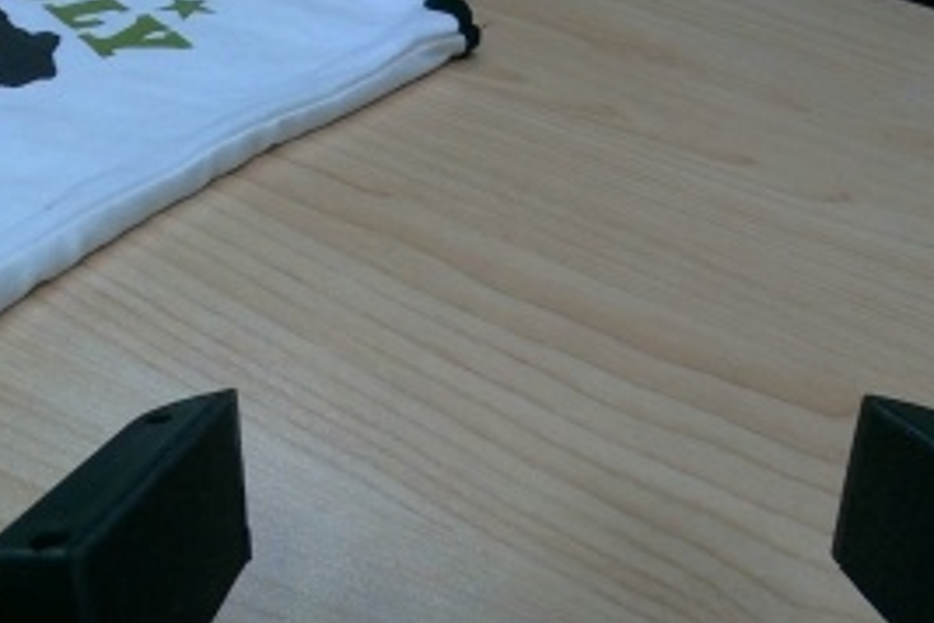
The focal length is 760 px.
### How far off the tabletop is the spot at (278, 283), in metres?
It's 0.000 meters up.

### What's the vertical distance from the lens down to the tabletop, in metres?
It's 0.117 meters up.

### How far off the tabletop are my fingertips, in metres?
The tips are 0.033 meters up.

